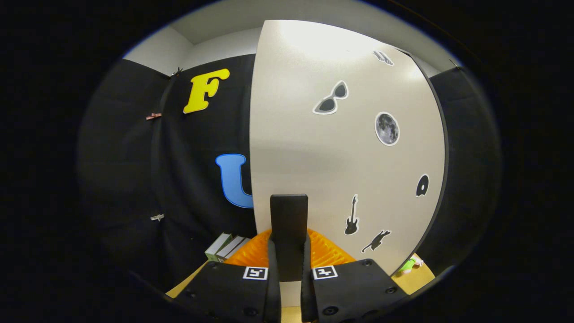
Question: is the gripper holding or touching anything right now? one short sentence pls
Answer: There's something bright orange right behind the fingers, but I can't tell whether the gripper is holding or touching it.

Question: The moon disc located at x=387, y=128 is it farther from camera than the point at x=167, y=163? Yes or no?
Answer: No

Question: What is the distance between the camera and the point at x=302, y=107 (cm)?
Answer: 15.8 cm

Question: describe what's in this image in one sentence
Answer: A fisheye wrist view shows a dark gripper with square markers in front of a pale panel covered in stickers, with black cloth and large colored letters to the left.

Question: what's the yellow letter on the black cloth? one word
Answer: F

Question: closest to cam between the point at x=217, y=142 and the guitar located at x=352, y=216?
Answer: The guitar located at x=352, y=216

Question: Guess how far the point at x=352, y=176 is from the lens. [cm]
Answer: 16.9 cm

